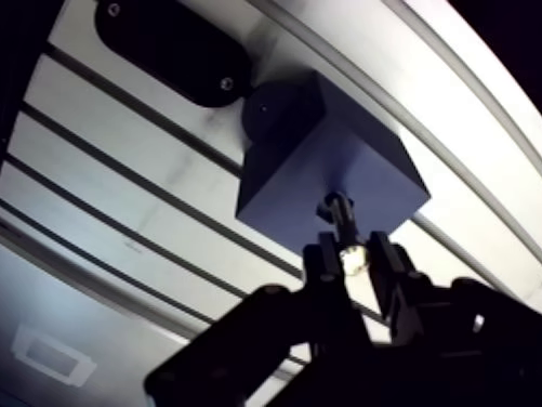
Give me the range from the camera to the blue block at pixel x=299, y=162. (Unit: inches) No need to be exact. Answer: 8 inches
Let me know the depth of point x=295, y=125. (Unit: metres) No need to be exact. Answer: 0.21 metres
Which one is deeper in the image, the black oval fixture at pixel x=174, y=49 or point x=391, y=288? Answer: the black oval fixture at pixel x=174, y=49
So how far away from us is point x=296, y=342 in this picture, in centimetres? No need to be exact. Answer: 13 centimetres
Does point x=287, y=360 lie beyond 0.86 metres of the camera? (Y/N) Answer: N
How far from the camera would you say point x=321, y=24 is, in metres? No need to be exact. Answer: 0.22 metres
